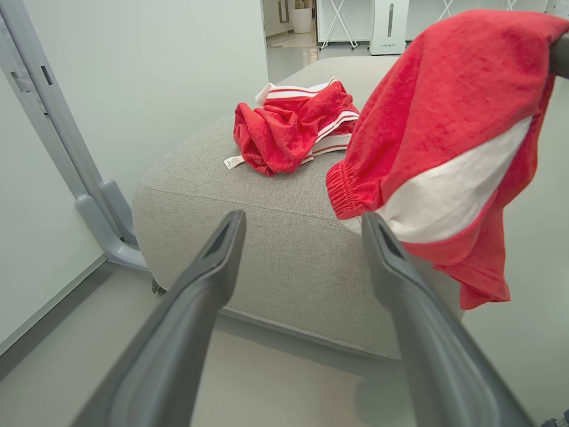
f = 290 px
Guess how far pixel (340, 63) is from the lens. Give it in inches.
37.9

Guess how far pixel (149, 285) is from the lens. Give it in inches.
28.5

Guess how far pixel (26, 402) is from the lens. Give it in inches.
20.7

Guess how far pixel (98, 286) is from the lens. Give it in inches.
29.1

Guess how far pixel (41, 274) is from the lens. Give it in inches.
23.5

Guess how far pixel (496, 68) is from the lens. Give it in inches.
5.1

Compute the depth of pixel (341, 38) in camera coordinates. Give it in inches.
119.5

